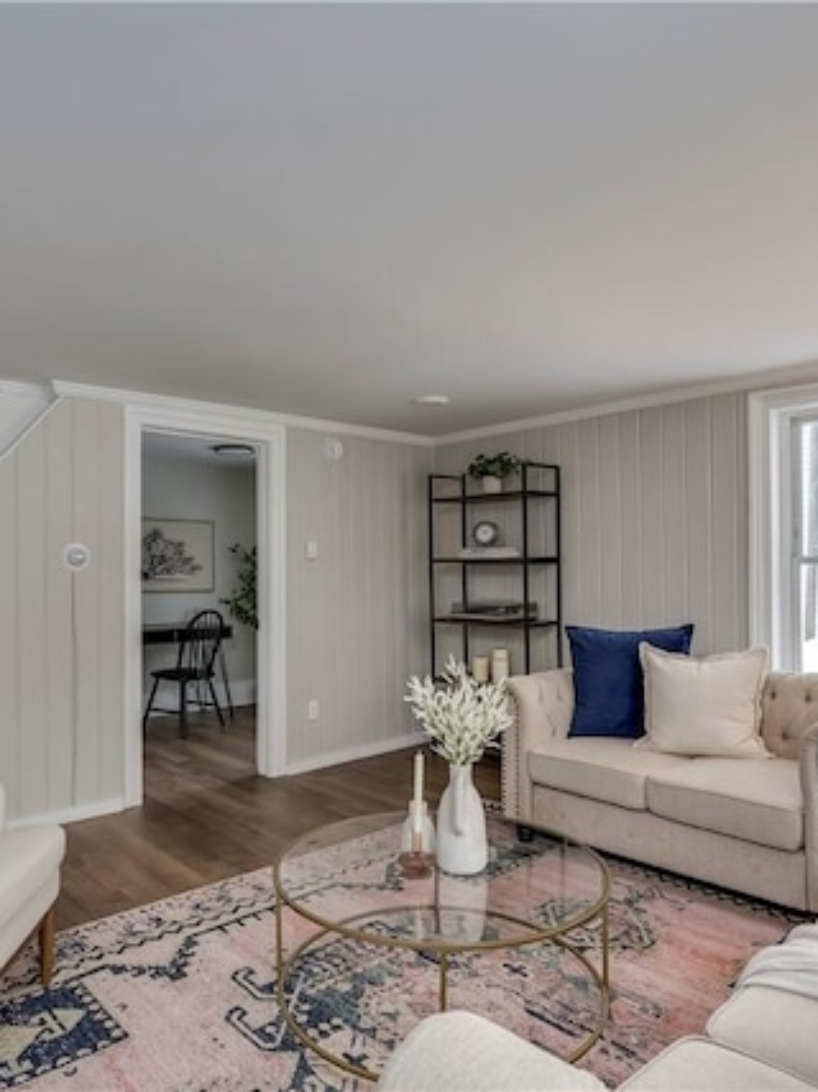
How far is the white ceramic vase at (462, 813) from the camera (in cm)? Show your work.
Edges: (462, 764), (462, 877)
Real size ≈ 33.0 cm
Size in the image = 877 − 764 = 113 px
Focal length ≈ 780 px
Distance from the camera = focal length × real size / size in the image = 780 × 33.0 / 113 = 227.8 cm
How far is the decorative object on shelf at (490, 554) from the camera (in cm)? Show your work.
Edges: (459, 553), (520, 553)
Real size ≈ 39.0 cm
Size in the image = 520 − 459 = 61 px
Distance from the camera = focal length × real size / size in the image = 780 × 39.0 / 61 = 498.7 cm
